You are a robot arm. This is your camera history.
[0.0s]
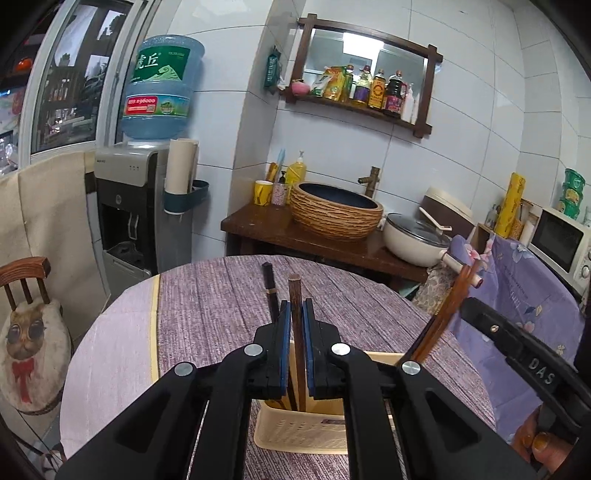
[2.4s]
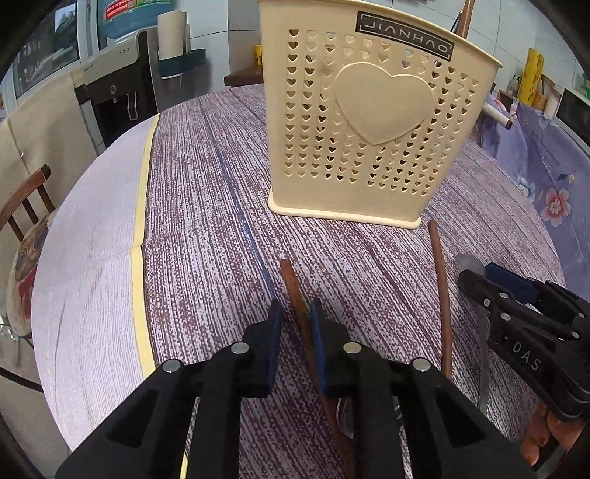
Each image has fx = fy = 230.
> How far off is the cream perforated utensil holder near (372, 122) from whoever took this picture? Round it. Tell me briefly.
4in from the camera.
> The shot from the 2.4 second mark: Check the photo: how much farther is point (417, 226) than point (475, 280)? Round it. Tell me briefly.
About 2in.
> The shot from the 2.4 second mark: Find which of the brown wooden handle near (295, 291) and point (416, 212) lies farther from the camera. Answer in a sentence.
That would be point (416, 212).
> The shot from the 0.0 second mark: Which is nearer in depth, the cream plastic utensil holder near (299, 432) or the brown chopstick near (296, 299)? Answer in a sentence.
That's the brown chopstick.
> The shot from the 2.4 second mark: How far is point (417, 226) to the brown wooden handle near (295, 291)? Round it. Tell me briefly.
~5in
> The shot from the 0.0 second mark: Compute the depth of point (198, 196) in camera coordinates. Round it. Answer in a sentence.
I'd estimate 28in.
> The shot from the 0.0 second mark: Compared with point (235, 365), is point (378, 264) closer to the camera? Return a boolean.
false
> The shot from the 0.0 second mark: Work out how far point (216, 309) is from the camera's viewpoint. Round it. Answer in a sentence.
It's about 16in away.
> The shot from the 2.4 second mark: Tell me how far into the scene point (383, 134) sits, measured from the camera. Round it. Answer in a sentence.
The depth is 4in.
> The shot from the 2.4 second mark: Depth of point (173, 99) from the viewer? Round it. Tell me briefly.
About 22in from the camera.
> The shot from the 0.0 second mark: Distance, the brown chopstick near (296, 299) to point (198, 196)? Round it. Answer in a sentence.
The distance is about 28in.
